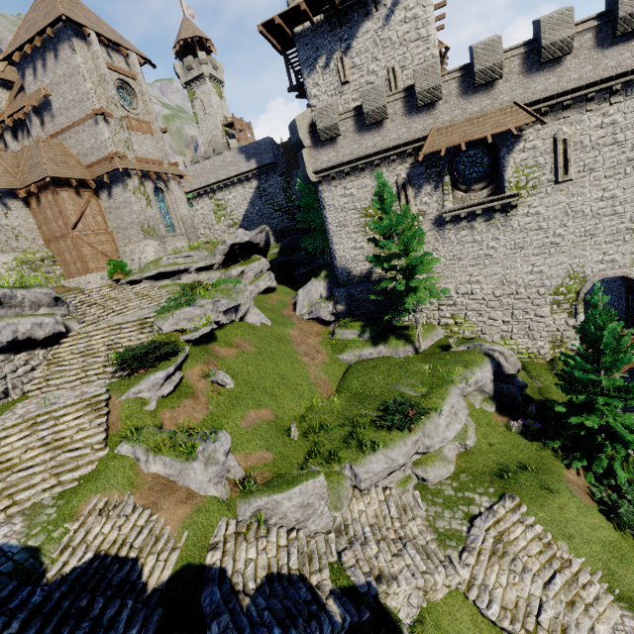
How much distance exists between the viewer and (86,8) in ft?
77.4

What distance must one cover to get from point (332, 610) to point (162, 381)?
9665 mm

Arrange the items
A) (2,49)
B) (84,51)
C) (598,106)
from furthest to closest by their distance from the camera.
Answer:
(2,49) > (84,51) > (598,106)

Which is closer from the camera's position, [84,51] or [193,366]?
[193,366]

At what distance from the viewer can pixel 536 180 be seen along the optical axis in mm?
18156

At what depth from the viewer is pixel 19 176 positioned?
72.1 ft

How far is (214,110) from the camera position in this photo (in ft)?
192

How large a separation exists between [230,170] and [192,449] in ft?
113

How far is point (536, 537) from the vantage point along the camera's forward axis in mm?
11562

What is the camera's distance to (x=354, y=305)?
23.1 metres

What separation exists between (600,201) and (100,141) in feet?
105

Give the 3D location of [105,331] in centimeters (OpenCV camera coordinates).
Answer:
(-1070, 73, 1603)

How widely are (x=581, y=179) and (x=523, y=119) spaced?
15.7ft

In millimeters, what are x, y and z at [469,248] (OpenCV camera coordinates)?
(9744, -4412, 20312)

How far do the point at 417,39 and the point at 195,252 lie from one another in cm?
2222

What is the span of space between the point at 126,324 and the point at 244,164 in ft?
88.4

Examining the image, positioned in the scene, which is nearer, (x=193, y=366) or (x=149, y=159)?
(x=193, y=366)

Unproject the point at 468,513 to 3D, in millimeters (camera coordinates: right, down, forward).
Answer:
(5927, 7715, 12438)

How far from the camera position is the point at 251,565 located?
9.10 m

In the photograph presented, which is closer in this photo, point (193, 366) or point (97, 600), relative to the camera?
point (97, 600)

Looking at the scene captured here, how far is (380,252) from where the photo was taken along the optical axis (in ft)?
72.4

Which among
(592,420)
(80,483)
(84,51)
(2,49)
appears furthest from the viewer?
(2,49)

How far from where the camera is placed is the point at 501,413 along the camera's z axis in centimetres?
1645
